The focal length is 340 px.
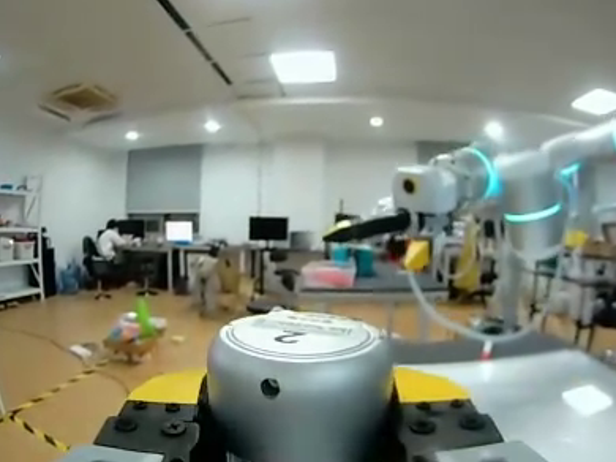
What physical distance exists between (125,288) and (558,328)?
588.6cm

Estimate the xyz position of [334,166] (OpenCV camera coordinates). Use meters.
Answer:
(0.388, -0.949, 4.910)

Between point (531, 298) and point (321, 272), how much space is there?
182.0 centimetres

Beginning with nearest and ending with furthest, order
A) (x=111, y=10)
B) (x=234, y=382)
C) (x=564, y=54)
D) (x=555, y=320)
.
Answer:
(x=234, y=382), (x=111, y=10), (x=564, y=54), (x=555, y=320)

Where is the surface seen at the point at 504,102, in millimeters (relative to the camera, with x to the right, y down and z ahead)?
(2483, -1613, 3473)

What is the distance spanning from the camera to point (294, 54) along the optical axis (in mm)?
2813

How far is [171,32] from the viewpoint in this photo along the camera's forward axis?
2.28m

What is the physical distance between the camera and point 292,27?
2.39 metres

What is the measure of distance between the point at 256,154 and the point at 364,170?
162.9cm

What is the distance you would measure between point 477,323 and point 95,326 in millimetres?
3454

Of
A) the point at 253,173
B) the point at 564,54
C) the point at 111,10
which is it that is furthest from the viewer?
the point at 253,173

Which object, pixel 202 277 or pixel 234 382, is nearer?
pixel 234 382

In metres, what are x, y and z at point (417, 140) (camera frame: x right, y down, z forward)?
(1.743, -1.436, 4.982)

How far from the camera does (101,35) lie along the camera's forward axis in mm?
2079

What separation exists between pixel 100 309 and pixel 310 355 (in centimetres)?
429.2

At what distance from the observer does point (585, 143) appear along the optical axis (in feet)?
1.84

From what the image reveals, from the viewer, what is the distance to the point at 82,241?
14.611 feet

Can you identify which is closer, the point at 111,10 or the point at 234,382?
the point at 234,382

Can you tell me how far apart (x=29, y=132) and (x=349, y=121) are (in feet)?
15.22

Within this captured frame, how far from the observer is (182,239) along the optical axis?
188.99 inches

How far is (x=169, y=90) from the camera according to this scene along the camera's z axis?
343.6 centimetres

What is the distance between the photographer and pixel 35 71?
91.07 inches
